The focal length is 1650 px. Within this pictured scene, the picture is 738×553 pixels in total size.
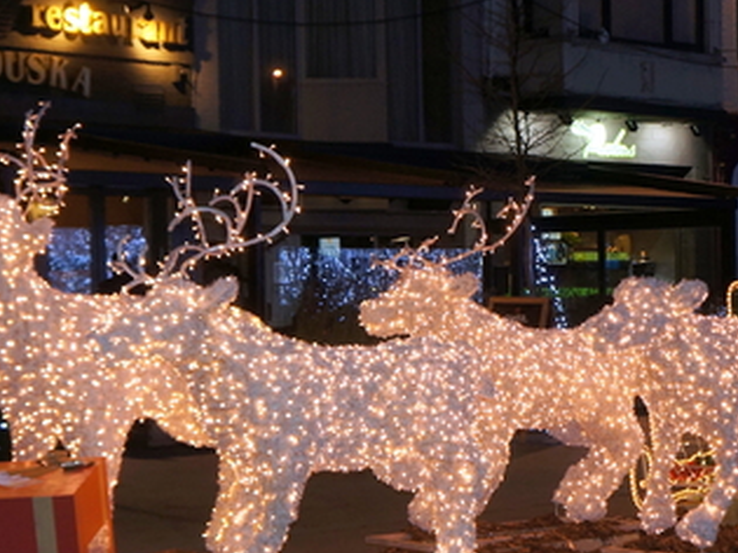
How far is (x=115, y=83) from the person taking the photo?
18967mm

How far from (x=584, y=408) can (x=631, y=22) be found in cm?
1688

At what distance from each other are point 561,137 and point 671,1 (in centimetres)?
334

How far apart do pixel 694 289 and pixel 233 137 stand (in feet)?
40.0

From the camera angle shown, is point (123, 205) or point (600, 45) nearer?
point (123, 205)

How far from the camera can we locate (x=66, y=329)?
7.05 metres

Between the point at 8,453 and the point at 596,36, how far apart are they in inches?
551

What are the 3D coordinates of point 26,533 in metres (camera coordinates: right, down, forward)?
(-1.33, 1.00, 6.51)

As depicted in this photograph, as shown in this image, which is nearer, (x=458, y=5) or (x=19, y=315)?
(x=19, y=315)

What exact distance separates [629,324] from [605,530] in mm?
1291

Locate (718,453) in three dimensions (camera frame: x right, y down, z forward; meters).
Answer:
(1.77, 0.90, 8.27)

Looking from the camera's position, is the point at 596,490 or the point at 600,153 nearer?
the point at 596,490

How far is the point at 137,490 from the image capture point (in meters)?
12.2

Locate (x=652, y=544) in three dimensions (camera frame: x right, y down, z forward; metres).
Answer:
(1.42, 1.34, 8.16)

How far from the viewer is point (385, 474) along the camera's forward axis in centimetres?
745

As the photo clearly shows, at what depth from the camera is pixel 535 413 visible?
8203mm

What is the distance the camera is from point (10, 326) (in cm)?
704

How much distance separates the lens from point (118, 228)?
18.6 metres

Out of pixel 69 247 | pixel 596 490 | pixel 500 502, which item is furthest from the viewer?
pixel 69 247

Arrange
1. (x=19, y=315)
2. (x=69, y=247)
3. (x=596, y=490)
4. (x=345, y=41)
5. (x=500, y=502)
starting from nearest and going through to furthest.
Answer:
(x=19, y=315)
(x=596, y=490)
(x=500, y=502)
(x=69, y=247)
(x=345, y=41)

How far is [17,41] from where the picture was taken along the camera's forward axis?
1799 cm

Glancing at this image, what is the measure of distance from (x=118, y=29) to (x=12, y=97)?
5.64 ft

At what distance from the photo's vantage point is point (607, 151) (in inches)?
960
